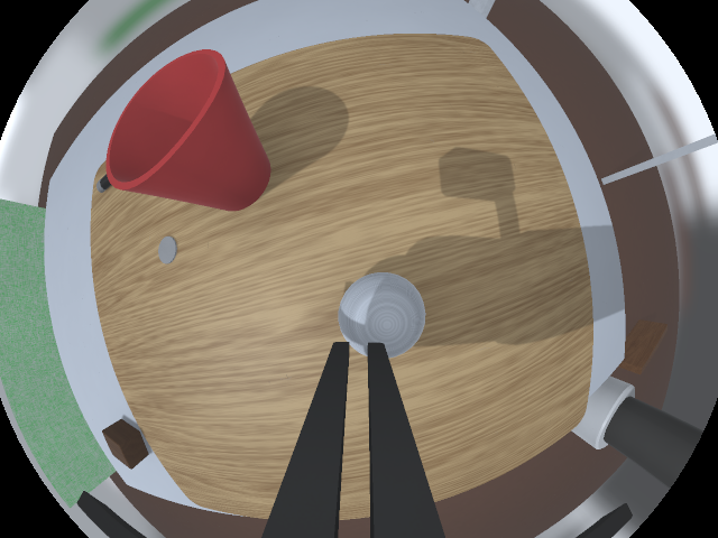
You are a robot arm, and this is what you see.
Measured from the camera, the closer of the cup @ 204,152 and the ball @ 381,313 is the cup.
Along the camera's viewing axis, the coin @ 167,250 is 5.3 inches out.
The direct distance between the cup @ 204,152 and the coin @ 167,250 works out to 4.4 inches.
